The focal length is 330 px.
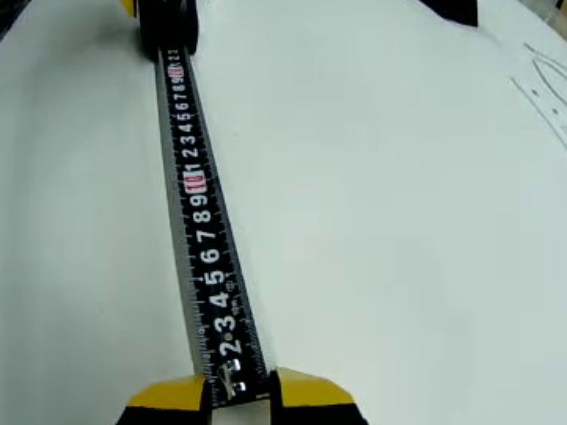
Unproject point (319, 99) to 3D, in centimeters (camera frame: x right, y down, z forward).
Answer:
(2.6, -7.7, 21.8)

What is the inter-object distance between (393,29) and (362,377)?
0.329 metres

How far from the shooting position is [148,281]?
140 millimetres

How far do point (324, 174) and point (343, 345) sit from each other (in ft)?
0.301

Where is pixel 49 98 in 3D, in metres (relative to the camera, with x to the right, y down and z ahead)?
(-0.175, -0.091, 0.198)

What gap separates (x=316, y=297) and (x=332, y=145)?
94 mm

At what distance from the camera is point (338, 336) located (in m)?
0.138

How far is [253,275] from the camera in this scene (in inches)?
5.83

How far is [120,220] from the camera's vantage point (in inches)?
6.03

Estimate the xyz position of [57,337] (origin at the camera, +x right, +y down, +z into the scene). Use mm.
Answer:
(-100, 58, 117)

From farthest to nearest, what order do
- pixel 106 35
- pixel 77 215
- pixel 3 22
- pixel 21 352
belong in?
pixel 3 22 > pixel 106 35 > pixel 77 215 > pixel 21 352

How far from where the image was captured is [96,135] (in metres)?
0.181

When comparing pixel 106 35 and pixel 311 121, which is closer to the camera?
pixel 311 121

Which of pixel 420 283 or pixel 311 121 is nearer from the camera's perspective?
pixel 420 283

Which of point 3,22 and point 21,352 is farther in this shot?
point 3,22

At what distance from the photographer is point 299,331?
13.7 cm

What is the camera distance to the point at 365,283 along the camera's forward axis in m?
0.153

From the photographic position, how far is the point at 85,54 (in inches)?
9.11

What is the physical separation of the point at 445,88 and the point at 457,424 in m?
0.253

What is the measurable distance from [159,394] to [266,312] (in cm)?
6.7

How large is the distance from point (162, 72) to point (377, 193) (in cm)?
15.8

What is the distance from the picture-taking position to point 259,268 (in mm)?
150

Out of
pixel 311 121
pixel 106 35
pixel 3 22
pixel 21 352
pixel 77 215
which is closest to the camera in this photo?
pixel 21 352
